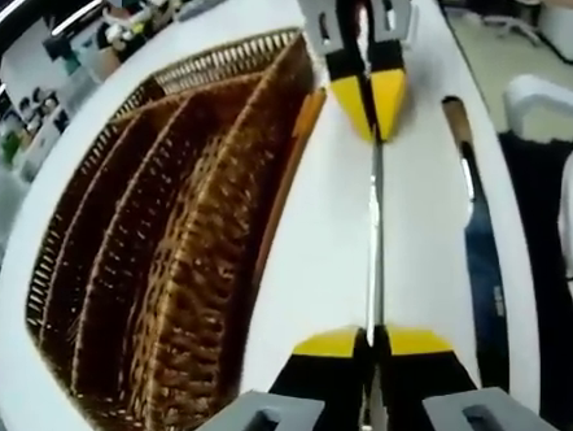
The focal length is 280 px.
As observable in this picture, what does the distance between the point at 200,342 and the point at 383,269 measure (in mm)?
98

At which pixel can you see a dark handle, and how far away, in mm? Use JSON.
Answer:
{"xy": [460, 151], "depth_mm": 149}

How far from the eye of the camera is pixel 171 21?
1024mm

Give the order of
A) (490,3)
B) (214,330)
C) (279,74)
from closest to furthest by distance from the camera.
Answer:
(214,330)
(279,74)
(490,3)

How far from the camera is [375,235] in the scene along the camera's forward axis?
13.9 cm

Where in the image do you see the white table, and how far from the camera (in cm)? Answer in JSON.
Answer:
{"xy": [424, 242], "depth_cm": 12.9}

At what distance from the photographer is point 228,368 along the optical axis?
12.9 cm

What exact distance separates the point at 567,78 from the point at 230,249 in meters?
2.26

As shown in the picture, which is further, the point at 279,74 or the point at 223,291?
the point at 279,74

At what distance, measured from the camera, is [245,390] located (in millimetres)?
120

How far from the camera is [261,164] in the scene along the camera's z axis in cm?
17.3

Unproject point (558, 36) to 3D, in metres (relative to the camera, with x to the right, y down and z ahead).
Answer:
(2.105, -1.561, 1.031)

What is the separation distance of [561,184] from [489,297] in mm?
221

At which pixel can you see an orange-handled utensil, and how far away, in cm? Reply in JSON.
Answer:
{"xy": [307, 122], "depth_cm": 20.2}

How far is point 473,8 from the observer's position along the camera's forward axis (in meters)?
1.52

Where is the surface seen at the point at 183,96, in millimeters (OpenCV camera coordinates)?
(-100, -104, 222)

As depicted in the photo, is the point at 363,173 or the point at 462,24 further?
the point at 462,24

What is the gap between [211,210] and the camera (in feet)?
0.43

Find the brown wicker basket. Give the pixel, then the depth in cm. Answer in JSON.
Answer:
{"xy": [165, 229], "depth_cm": 19.2}

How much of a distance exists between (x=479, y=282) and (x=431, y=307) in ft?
0.09

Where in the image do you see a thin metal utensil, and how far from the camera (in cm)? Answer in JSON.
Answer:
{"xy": [374, 229], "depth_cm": 14.1}

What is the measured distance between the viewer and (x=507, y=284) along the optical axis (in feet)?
0.33
